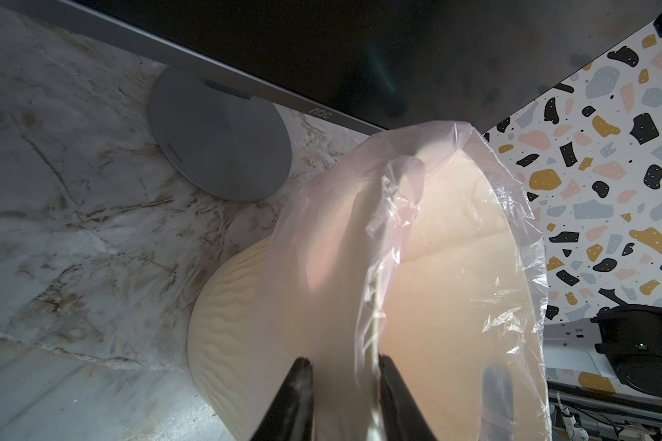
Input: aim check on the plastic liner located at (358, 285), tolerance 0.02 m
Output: No
